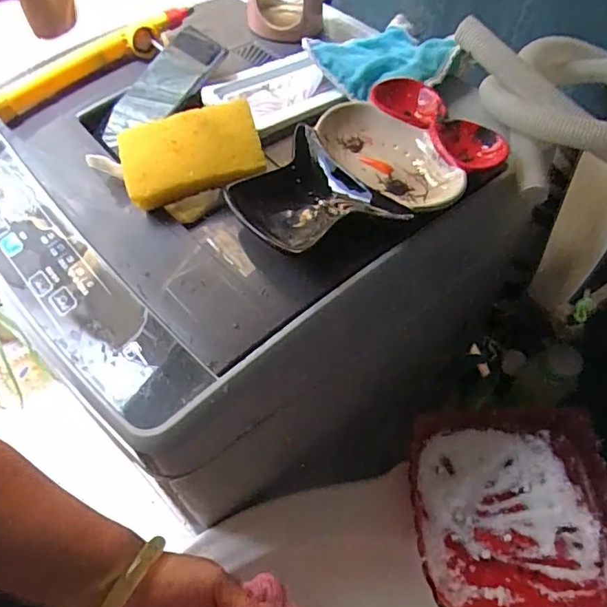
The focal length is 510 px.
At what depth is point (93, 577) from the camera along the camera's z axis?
36.6cm

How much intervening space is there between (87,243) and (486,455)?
0.465 m

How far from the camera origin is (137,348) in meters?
0.422

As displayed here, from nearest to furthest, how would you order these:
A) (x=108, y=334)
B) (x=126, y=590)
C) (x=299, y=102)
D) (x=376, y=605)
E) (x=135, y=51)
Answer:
1. (x=126, y=590)
2. (x=108, y=334)
3. (x=376, y=605)
4. (x=299, y=102)
5. (x=135, y=51)

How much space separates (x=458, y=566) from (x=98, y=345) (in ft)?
1.295

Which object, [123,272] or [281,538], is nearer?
[123,272]

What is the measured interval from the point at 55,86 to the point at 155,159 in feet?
0.810

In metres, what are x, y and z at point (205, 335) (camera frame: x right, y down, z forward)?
(-0.078, 0.026, 0.417)

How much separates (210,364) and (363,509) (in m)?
0.259

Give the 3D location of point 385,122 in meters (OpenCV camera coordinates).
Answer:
(0.085, -0.183, 0.526)

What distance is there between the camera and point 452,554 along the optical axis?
0.486 m

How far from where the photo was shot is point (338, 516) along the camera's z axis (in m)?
0.537

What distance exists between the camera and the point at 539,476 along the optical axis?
0.535 meters

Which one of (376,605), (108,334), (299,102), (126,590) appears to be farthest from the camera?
(299,102)

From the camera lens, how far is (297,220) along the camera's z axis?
0.450 metres

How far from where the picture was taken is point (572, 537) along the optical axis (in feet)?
1.609

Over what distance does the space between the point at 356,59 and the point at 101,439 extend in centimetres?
152.3

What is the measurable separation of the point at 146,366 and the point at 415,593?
365 millimetres

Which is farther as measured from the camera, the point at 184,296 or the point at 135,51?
the point at 135,51

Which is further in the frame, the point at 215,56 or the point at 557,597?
the point at 215,56

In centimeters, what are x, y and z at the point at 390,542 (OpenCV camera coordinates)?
(9.3, 25.4, 52.2)

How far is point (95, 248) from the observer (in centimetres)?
48.6

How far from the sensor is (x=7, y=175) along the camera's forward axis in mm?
581
